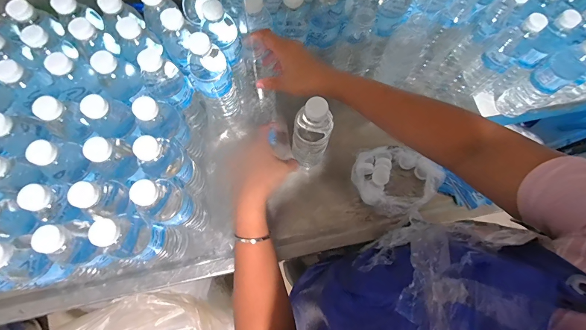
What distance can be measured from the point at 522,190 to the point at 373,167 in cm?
27.3

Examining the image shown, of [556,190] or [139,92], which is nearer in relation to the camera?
[556,190]

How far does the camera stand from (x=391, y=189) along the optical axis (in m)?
0.557

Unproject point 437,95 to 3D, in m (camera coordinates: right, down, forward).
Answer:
(0.320, -0.154, 0.633)

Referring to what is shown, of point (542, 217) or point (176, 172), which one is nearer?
point (542, 217)

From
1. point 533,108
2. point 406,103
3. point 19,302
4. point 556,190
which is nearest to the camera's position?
point 556,190

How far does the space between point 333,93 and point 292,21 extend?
7.25 inches

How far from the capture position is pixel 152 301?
0.519 metres

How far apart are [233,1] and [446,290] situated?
502mm

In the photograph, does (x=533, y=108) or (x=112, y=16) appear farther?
(x=533, y=108)

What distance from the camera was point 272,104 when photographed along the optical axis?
59.5cm

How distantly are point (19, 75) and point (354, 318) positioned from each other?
0.529 meters

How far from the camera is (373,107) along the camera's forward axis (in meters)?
0.400

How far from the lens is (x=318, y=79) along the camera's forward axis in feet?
1.329

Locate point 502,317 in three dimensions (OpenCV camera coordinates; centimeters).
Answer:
(14.1, 10.3, 19.3)

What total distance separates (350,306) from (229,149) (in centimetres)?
40.3

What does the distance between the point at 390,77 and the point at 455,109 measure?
20.3 cm

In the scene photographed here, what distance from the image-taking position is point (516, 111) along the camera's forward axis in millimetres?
655

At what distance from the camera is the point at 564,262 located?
0.231 meters

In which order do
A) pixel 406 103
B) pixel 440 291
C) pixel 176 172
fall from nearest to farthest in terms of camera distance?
pixel 440 291
pixel 406 103
pixel 176 172

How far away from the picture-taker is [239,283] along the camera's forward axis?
0.371 m

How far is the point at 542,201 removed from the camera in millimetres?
276

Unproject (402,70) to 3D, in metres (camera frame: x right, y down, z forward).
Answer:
(0.199, -0.172, 0.519)
